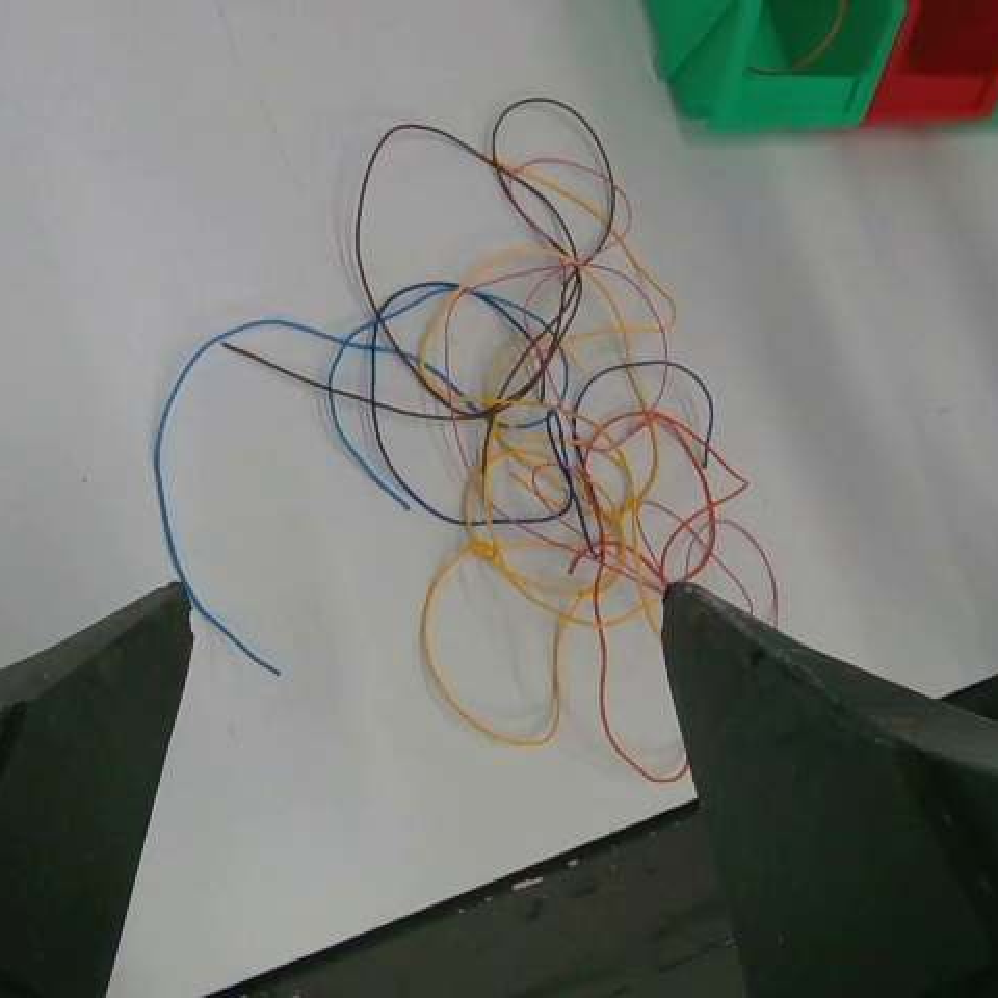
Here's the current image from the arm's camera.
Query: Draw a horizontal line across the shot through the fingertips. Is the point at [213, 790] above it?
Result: No.
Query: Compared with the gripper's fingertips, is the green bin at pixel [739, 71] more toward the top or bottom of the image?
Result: Top.
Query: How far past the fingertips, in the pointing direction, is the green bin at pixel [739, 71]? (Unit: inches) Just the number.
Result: 15.8
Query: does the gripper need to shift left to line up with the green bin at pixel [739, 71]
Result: No.
